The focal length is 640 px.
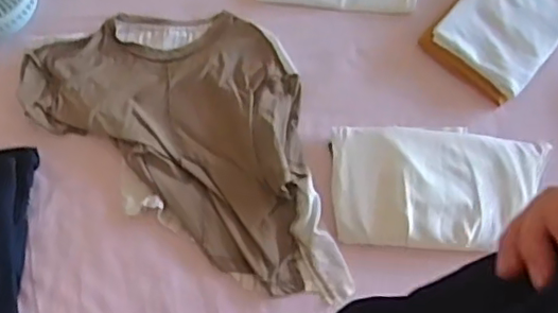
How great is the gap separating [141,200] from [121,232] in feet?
0.178

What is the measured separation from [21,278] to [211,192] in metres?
0.292

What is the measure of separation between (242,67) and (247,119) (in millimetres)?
89

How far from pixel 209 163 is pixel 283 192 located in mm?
117

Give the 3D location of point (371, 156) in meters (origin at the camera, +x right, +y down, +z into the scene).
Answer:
(0.131, 0.001, 0.928)

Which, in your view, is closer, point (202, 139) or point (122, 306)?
point (122, 306)

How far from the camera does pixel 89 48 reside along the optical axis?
3.162 feet

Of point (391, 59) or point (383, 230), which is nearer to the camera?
point (383, 230)

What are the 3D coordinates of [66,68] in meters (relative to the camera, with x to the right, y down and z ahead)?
(-0.324, -0.134, 0.951)

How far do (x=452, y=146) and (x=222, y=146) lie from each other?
329mm

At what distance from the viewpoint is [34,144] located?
914 millimetres

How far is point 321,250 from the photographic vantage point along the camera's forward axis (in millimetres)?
891

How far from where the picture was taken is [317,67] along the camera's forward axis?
1.009 meters

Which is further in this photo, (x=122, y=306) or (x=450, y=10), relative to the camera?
(x=450, y=10)

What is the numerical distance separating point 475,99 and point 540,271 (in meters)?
0.705

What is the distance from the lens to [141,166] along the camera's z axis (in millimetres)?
902

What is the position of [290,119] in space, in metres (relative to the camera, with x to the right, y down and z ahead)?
(0.015, -0.055, 0.956)

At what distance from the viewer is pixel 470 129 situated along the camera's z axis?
3.238 feet

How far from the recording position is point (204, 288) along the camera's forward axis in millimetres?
870

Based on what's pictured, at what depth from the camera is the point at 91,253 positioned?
2.862 ft

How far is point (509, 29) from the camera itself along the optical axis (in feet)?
3.288

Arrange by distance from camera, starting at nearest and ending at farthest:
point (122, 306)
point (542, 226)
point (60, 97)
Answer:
point (542, 226) → point (122, 306) → point (60, 97)

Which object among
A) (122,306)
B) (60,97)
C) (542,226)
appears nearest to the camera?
(542,226)
